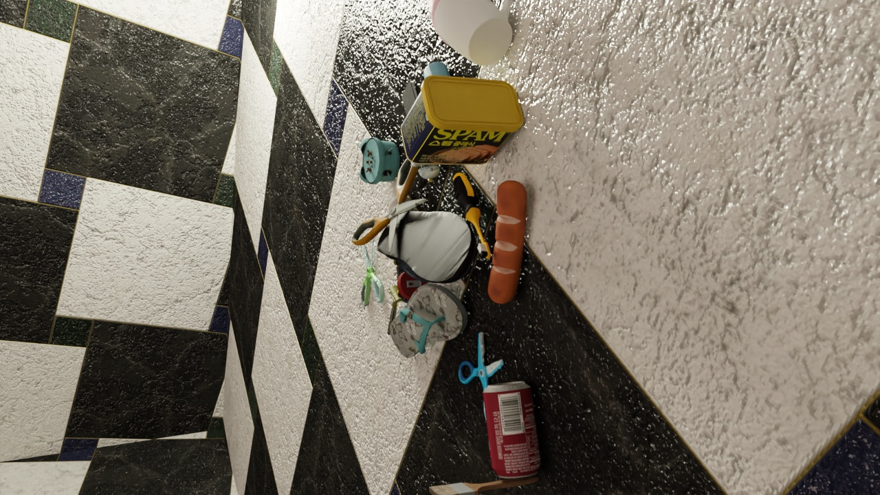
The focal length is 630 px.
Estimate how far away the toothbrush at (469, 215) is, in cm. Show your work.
Edge pixels: (457, 172), (486, 258)
Actual size parallel to the image plane ≈ 12.9 cm
Size in pixels = √((486 - 457)² + (258 - 172)²) = 91 px
Distance from the camera = focal length · actual size / size in pixels = 630 · 12.9 / 91 = 89.3 cm
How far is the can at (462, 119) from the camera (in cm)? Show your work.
Edge pixels: (402, 121), (524, 121)
Actual size parallel to the image plane ≈ 16.4 cm
Size in pixels = 524 - 402 = 122 px
Distance from the camera = focal length · actual size / size in pixels = 630 · 16.4 / 122 = 84.7 cm
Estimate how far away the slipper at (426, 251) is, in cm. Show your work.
Edge pixels: (377, 247), (475, 247)
Actual size parallel to the image plane ≈ 15.4 cm
Size in pixels = 475 - 377 = 98 px
Distance from the camera = focal length · actual size / size in pixels = 630 · 15.4 / 98 = 99.0 cm
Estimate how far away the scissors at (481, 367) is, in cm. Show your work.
Edge pixels: (484, 335), (458, 378)
Actual size parallel to the image plane ≈ 7.5 cm
Size in pixels = √((484 - 458)² + (378 - 335)²) = 50 px
Distance from the camera = focal length · actual size / size in pixels = 630 · 7.5 / 50 = 94.5 cm
